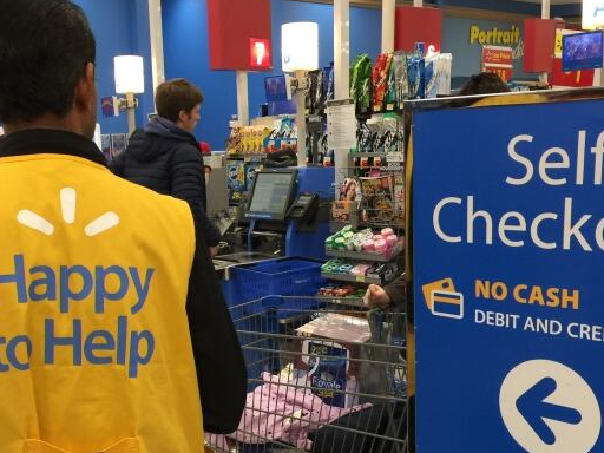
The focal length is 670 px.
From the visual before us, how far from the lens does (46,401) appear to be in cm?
106

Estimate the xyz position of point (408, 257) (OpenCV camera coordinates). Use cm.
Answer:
(20, 6, 129)

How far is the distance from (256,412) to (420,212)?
1191 mm

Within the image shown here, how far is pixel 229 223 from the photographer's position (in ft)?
17.0

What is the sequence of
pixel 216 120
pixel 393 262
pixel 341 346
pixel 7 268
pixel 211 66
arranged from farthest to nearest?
pixel 216 120
pixel 211 66
pixel 393 262
pixel 341 346
pixel 7 268

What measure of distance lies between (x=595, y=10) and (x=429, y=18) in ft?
8.16

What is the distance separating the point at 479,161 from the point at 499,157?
36 mm

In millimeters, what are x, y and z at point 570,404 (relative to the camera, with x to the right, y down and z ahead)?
(449, 297, 1139)

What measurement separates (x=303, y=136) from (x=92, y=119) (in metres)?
3.97

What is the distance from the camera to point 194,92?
3813mm

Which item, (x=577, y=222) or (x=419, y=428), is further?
(x=419, y=428)

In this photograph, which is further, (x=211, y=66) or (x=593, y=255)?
(x=211, y=66)

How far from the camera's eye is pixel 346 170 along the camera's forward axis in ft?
13.4

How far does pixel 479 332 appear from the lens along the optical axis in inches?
47.6

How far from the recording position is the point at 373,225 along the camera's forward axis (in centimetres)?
365

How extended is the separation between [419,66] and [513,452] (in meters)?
2.91

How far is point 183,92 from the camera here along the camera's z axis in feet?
12.4

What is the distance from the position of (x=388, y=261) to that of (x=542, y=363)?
230 centimetres

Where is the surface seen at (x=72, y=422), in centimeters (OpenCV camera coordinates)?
(-37, 31, 106)

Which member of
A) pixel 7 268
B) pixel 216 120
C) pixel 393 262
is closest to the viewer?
pixel 7 268

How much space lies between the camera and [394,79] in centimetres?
384

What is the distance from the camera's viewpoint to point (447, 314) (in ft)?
4.08

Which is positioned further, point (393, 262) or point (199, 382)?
point (393, 262)
